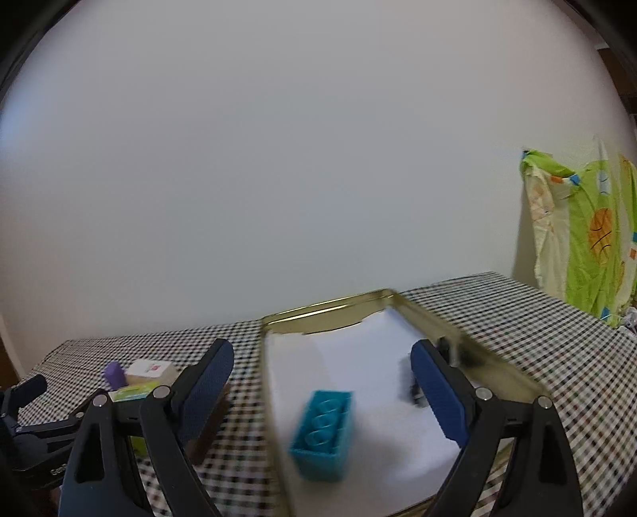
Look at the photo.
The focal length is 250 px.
**I'd like the distance from the camera to the surface at column 299, row 393. Use cm. A rough figure will do.**
23 cm

**Which one is more in the foreground, the surface at column 526, row 327 or the surface at column 224, row 202?**
the surface at column 526, row 327

**Would you say the surface at column 335, row 349 is behind the surface at column 221, row 365, depth-wise, from the camera's view? Return a boolean.**
true

**How far is the surface at column 288, row 244 from where the picture was taken in cm? A rough figure will do.**
42 cm

**How far back from the lens is the surface at column 117, row 285 in cm? A rough figure will do.**
41 cm

